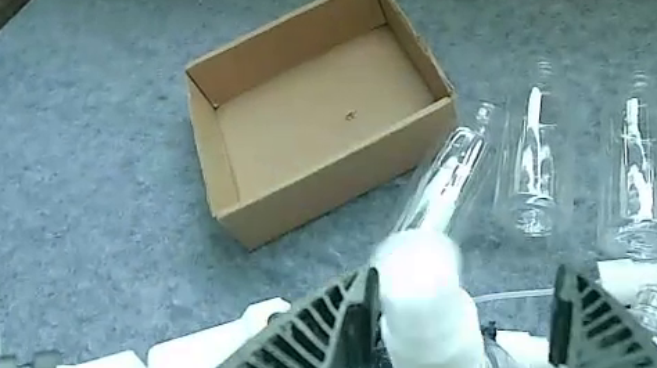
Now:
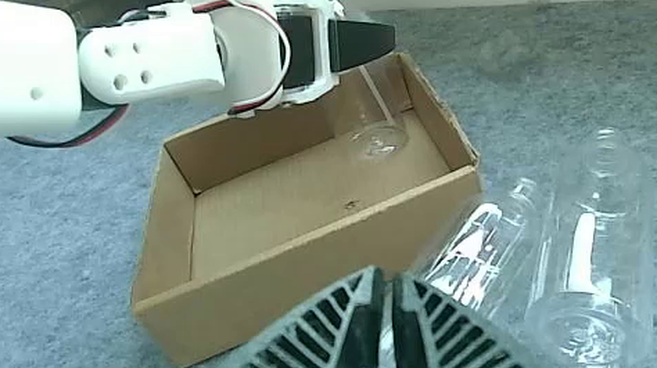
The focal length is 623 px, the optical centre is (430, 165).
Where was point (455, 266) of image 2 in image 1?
[442, 175]
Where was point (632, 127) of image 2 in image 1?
[564, 48]
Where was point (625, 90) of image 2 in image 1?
[559, 11]
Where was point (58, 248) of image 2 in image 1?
[104, 157]
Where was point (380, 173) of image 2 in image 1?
[369, 88]
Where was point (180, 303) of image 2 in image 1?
[249, 209]
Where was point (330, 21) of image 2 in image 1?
moved
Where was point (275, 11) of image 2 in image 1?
moved
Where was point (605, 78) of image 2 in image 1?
out of view
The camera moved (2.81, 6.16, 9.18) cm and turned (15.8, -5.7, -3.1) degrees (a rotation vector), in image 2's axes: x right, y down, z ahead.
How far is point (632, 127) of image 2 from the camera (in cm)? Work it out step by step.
Same point in image 1: (564, 48)
Lens distortion: small
Corrected for the turn = (564, 48) rotated by (-15.8, 5.7, 3.1) degrees = (630, 230)
Disparity in y = 230 - 127 = 103 px
Pixels from centre = 230 - 165 = 65 px
Depth = (focal length * move down - pixels from centre * move ahead) / disparity = (623 * 6.16 - 65 * 9.18) / 103 = (3837.68 - 596.7) / 103 = 3240.98 / 103 = 31.5 cm
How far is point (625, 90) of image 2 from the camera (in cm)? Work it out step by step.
Same point in image 1: (559, 11)
Lens distortion: small
Corrected for the turn = (559, 11) rotated by (-15.8, 5.7, 3.1) degrees = (625, 193)
Disparity in y = 193 - 90 = 103 px
Pixels from centre = 193 - 165 = 28 px
Depth = (focal length * move down - pixels from centre * move ahead) / disparity = (623 * 6.16 - 28 * 9.18) / 103 = (3837.68 - 257.04) / 103 = 3580.64 / 103 = 34.8 cm
